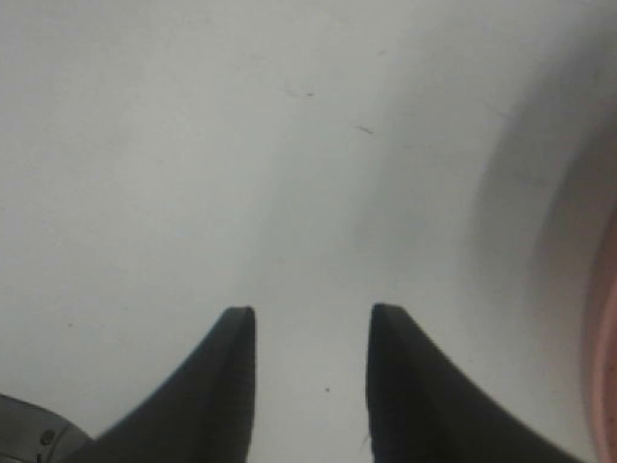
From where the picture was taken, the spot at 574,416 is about 22.6cm away.
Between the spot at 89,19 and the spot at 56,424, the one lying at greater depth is the spot at 56,424.
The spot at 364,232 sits 21.1cm from the camera.
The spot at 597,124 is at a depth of 19.8cm.
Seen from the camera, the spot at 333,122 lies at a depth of 20.2cm.
